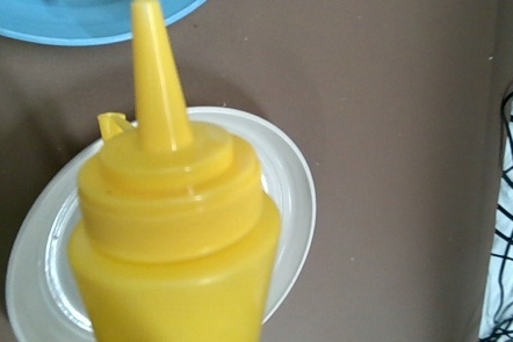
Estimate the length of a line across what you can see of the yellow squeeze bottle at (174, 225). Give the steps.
Physical size ≈ 3.7 cm
Endpoints: (83, 212), (276, 240)
Size in pixels = sqrt((276 - 83)^2 + (240 - 212)^2) = 195 px
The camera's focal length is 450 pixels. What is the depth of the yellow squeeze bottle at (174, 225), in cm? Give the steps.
Depth = focal length * physical size / size in pixels = 450 * 3.7 / 195 = 8.5 cm
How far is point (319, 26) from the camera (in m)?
0.300
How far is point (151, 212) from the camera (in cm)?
7.7
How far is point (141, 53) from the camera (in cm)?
7.8
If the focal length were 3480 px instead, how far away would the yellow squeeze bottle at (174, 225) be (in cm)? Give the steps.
Depth = focal length * physical size / size in pixels = 3480 * 3.7 / 195 = 66.0 cm
